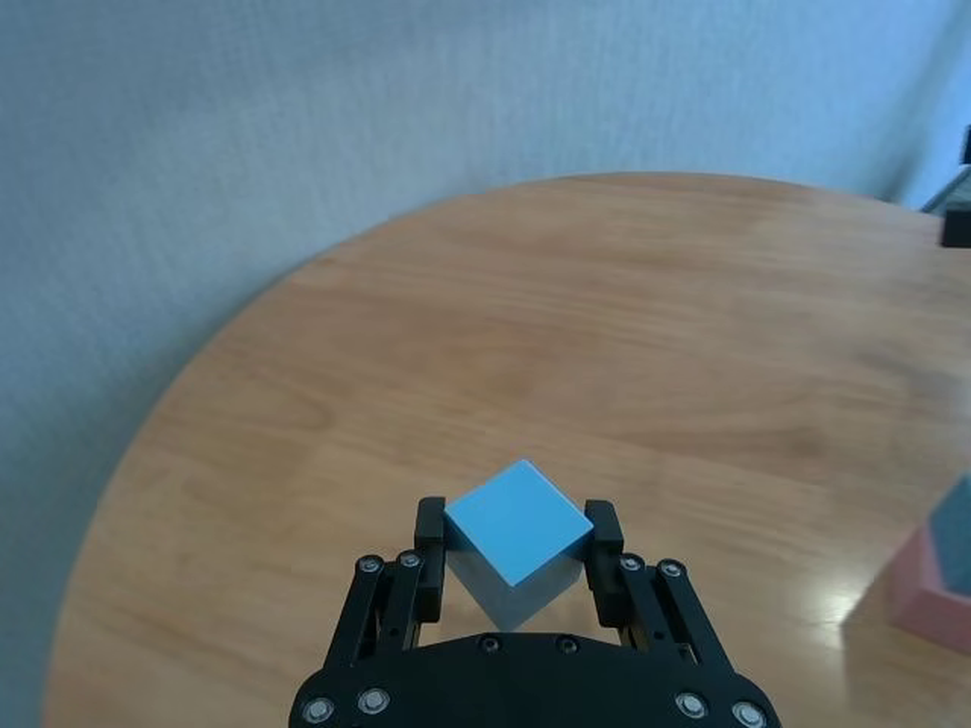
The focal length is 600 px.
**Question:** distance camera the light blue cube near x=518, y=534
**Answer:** 16.0 cm

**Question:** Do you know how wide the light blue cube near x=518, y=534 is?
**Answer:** 3.9 cm

